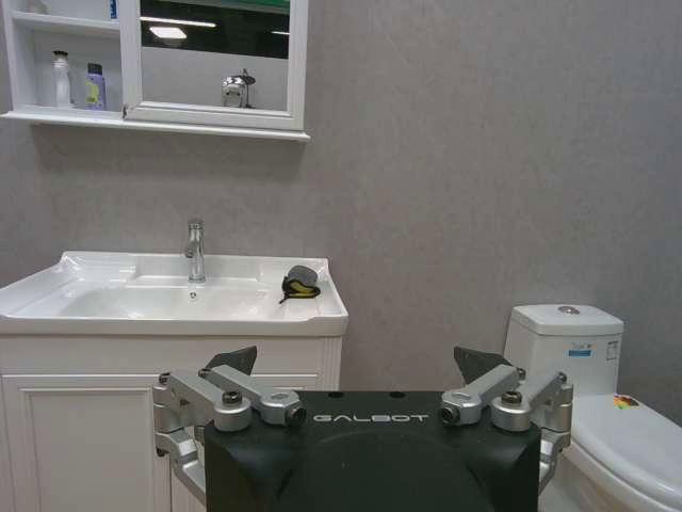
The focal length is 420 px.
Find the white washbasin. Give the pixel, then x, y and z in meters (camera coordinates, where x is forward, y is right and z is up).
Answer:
(161, 321), at (0.873, -0.366, -0.130)

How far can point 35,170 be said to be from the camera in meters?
1.212

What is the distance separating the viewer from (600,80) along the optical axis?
1.362 metres

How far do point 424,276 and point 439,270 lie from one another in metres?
0.057

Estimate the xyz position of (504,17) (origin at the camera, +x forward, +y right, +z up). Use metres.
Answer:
(1.284, 0.529, 0.757)

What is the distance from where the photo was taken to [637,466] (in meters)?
1.025

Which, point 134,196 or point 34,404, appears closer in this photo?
point 34,404

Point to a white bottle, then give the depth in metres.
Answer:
(63, 80), 1.111 metres

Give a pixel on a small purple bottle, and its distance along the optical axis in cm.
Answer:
(94,86), 110.9 cm

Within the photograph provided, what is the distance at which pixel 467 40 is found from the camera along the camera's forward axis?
4.218 feet

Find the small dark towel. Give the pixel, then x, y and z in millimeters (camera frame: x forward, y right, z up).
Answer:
[301, 282], at (1185, -98, -64)

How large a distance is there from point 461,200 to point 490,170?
13.7 centimetres

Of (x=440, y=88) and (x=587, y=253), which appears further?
(x=587, y=253)

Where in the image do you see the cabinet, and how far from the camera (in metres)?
[43, 64], 1.151 metres

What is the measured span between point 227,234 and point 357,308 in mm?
498

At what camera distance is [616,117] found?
54.93 inches

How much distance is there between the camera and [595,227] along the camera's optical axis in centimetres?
147.0

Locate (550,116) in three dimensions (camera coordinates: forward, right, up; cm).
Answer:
(136.9, 71.4, 47.5)

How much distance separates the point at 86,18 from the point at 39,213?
574mm

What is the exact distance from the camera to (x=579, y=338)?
1.340 m

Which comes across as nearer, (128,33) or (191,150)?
(128,33)

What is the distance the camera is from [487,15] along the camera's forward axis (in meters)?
1.277
